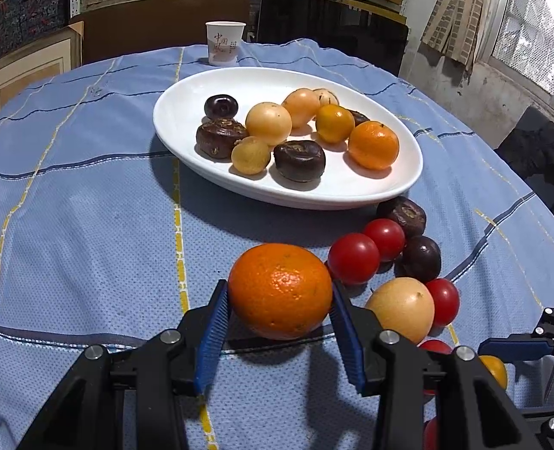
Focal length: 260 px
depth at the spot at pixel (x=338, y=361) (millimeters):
122
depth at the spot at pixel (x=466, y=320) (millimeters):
142
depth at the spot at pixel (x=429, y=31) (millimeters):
1084
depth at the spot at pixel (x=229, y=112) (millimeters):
230
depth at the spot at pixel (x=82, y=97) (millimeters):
287
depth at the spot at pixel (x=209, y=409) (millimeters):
96
